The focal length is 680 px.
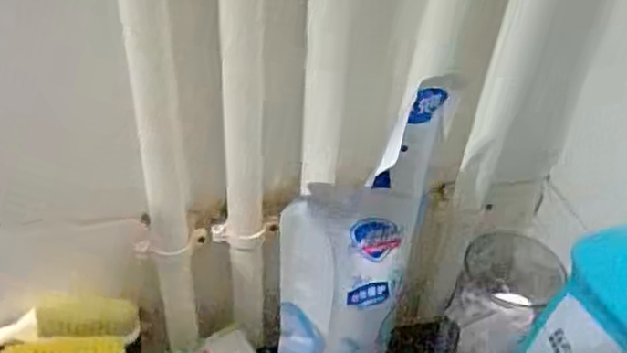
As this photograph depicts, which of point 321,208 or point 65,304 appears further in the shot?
point 65,304

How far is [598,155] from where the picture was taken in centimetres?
56.1

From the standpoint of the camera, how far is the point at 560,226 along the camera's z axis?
23.09 inches

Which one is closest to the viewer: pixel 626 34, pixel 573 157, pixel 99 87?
pixel 99 87

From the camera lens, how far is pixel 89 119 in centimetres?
45.2

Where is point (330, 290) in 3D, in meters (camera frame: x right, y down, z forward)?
(0.012, 0.077, 0.458)

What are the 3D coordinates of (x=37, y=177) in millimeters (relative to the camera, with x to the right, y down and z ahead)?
(-196, 1, 483)

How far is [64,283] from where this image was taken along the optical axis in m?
0.52

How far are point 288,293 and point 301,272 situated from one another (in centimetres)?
2.4

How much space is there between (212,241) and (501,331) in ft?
0.75

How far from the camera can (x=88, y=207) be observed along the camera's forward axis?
0.49 metres

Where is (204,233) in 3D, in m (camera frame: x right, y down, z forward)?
(-0.079, 0.042, 0.492)

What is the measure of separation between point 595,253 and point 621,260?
0.76 inches

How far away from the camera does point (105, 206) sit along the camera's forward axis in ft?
1.62

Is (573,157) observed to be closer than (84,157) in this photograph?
No

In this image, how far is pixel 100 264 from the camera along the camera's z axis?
0.52m

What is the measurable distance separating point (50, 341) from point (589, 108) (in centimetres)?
45.7

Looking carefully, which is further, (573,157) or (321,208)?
(573,157)

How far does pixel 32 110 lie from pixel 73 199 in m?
0.07

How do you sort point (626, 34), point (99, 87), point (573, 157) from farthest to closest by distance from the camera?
point (573, 157)
point (626, 34)
point (99, 87)

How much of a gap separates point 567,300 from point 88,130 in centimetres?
33.2

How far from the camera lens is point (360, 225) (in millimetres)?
450

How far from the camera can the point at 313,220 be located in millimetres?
423
